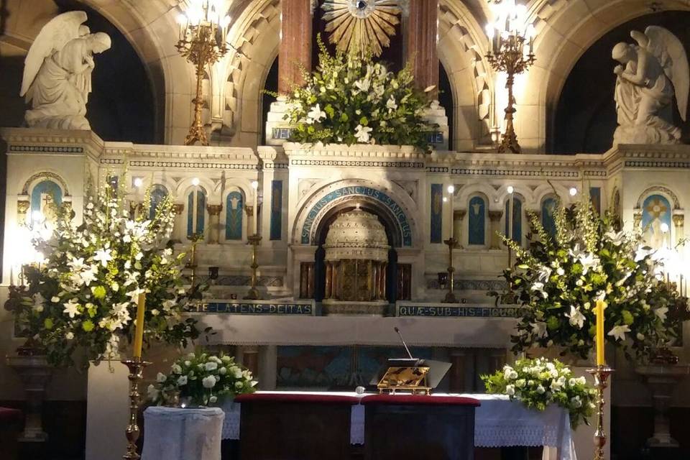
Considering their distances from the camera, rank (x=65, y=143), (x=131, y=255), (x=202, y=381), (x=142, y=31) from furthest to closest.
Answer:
(x=142, y=31) > (x=65, y=143) > (x=131, y=255) > (x=202, y=381)

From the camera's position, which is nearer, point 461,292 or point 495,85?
point 461,292

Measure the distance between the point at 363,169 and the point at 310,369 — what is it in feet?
7.75

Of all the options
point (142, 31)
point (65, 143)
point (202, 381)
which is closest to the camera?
point (202, 381)

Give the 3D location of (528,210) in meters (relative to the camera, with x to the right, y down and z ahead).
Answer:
(1.99, -0.21, 13.84)

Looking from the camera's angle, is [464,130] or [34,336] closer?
[34,336]

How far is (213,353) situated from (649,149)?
16.5ft

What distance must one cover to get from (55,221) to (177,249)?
1.79m

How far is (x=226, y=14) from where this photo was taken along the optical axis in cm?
1859

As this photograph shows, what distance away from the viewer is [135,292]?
36.0ft

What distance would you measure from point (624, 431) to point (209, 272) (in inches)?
181

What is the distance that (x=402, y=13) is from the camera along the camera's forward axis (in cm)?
1505

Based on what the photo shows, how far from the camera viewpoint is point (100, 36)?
1401 centimetres

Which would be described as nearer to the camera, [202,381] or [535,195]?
[202,381]

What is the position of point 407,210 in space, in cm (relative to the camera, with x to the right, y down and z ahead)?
(66, -20, 1334)

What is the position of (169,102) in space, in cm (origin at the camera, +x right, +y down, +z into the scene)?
(-258, -188, 1883)

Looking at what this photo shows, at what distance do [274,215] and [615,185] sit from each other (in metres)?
3.68

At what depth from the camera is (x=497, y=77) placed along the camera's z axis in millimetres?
18984

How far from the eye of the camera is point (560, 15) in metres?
18.8

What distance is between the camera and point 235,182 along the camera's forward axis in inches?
545

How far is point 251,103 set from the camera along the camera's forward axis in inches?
771

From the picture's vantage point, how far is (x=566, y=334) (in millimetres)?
11125

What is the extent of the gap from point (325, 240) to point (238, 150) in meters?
1.41
